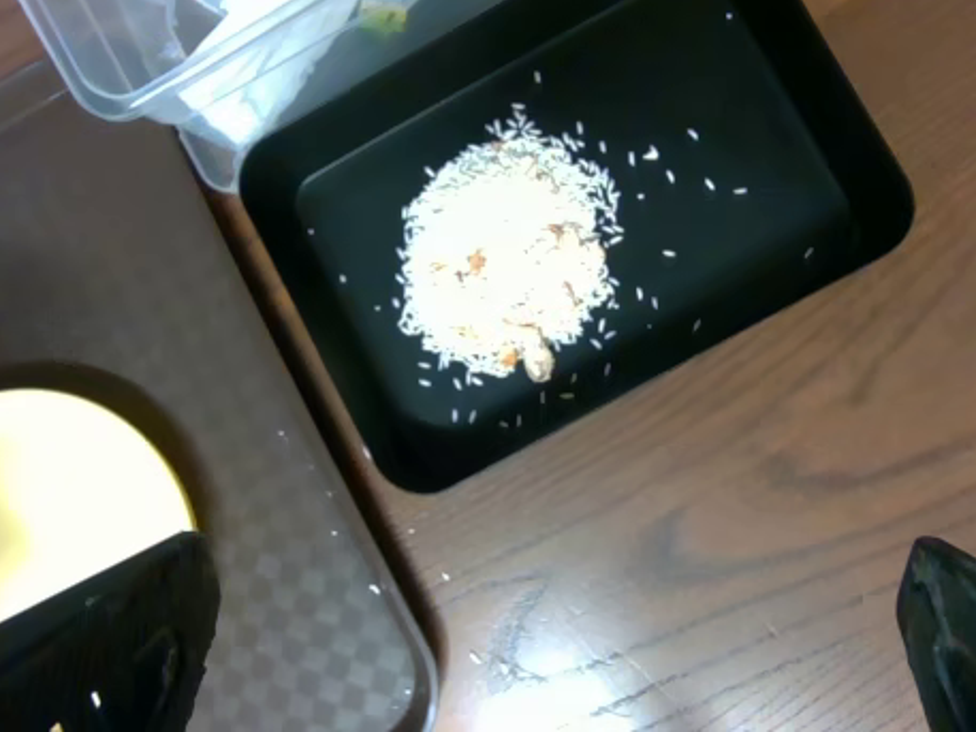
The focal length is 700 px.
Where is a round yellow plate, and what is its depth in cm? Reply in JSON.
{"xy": [26, 489], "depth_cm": 36.3}
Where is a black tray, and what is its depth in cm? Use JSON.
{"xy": [671, 48], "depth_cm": 35.1}
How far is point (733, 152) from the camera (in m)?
0.35
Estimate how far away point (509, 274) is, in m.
0.35
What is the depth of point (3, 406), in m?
0.36
